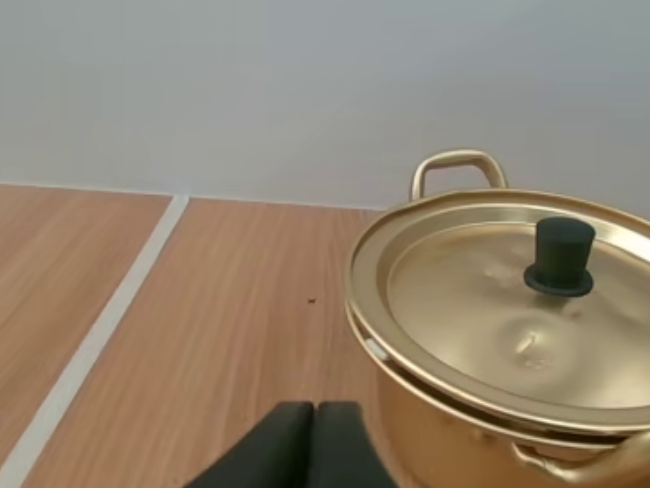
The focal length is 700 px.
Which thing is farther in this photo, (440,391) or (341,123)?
(341,123)

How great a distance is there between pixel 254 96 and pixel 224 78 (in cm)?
2.2

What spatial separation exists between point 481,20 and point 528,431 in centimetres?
28.8

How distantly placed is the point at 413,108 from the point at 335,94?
51 millimetres

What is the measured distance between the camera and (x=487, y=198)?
34.6 centimetres

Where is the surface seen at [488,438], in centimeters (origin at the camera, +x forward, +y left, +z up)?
(22.9, -5.5, -6.5)

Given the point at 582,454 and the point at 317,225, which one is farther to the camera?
the point at 317,225

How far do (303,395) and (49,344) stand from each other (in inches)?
5.26

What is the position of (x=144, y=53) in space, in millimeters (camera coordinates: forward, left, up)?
(462, 114, 121)

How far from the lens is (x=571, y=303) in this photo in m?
0.263

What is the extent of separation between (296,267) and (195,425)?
0.140 m

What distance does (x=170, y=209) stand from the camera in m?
0.493

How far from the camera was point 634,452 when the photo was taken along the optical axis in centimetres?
19.5

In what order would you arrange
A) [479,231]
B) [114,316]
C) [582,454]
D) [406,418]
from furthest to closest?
[114,316] → [479,231] → [406,418] → [582,454]

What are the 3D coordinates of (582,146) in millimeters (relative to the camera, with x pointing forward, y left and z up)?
(457, -173, 65)

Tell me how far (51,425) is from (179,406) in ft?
0.178

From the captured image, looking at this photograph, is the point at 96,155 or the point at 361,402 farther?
the point at 96,155

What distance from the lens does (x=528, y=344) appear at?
9.82 inches

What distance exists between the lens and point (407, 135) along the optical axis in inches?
18.46

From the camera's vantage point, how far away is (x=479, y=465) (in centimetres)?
24.2

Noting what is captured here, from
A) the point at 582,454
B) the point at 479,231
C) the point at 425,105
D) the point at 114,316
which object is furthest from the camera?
the point at 425,105

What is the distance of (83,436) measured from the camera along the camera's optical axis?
1.019ft

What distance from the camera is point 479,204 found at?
343mm
